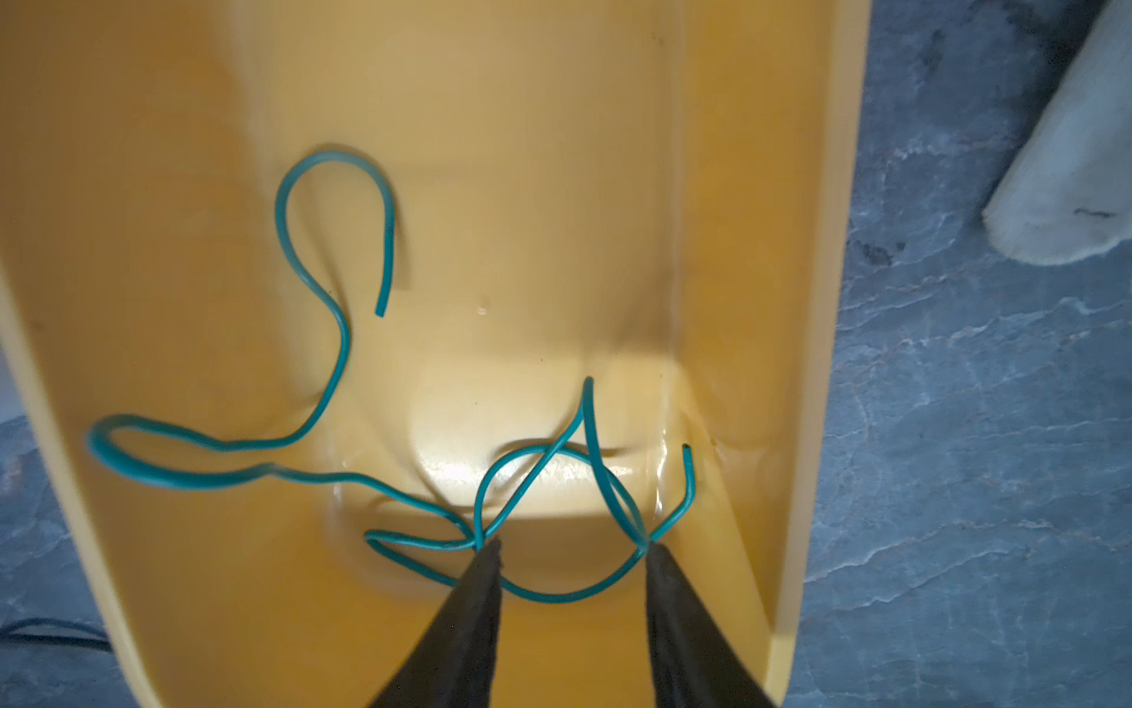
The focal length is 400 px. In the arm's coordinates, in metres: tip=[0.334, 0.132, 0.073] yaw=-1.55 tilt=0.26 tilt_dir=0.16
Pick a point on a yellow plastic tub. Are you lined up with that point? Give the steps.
Yellow plastic tub: pixel (611, 151)
Spot straight below the gripper: (572, 449)
Error right in the image ≈ 0.012 m
Error up in the image ≈ 0.097 m
Image right, in the arm's axes = (cos(yaw), sin(yaw)) = (cos(-1.55), sin(-1.55)) = (0.021, -1.000)
Image up, in the arm's axes = (-sin(yaw), cos(yaw)) = (1.000, 0.021)
Move = error right * image right + error up * image up = 0.012 * (0.021, -1.000) + 0.097 * (1.000, 0.021) = (0.097, -0.010) m
Goal = tip + move = (0.334, 0.132) + (0.097, -0.010) = (0.431, 0.122) m
Length of the move = sqrt(0.097^2 + (-0.010)^2) = 0.098 m
Lined up (within 0.02 m)? 0.098 >= 0.02, so no
